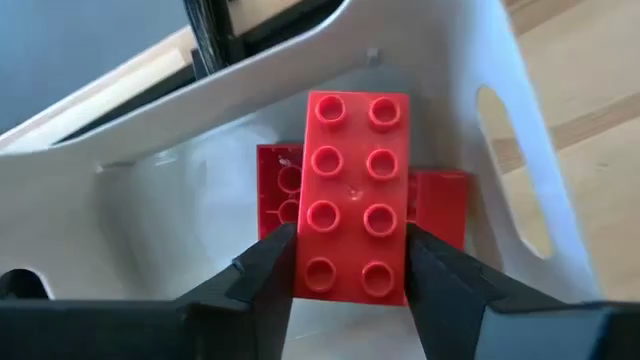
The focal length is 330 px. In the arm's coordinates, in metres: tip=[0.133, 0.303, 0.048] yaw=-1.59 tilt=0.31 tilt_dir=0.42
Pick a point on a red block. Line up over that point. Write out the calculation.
Red block: at (350, 260)
Where the gripper would land: (352, 239)
Offset right in the picture ≈ 0.000 m
Offset up in the picture ≈ -0.003 m
Picture right, in the arm's axes = (cos(yaw), sin(yaw)) = (cos(-1.59), sin(-1.59)) = (-0.019, -1.000)
Picture up, in the arm's axes = (-sin(yaw), cos(yaw)) = (1.000, -0.019)
Move = offset right · picture right + offset up · picture up = 0.000 · (-0.019, -1.000) + (-0.003) · (1.000, -0.019) = (-0.003, 0.000) m
Target = tip + move = (0.133, 0.303) + (-0.003, 0.000) = (0.130, 0.303) m
Distance to move = √((-0.003)² + 0.000²) = 0.003 m
Lined up already (within 0.02 m)? 0.003 < 0.02, so yes
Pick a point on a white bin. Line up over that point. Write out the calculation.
White bin: at (127, 203)
Where the gripper would land: (352, 239)
Offset right in the picture ≈ -0.130 m
Offset up in the picture ≈ 0.003 m
Picture right, in the arm's axes = (cos(yaw), sin(yaw)) = (cos(-1.59), sin(-1.59)) = (-0.019, -1.000)
Picture up, in the arm's axes = (-sin(yaw), cos(yaw)) = (1.000, -0.019)
Move = offset right · picture right + offset up · picture up = -0.130 · (-0.019, -1.000) + 0.003 · (1.000, -0.019) = (0.005, 0.130) m
Target = tip + move = (0.133, 0.303) + (0.005, 0.130) = (0.138, 0.433) m
Distance to move = √(0.005² + 0.130²) = 0.130 m
Lined up already (within 0.02 m)? 0.130 ≥ 0.02, so no
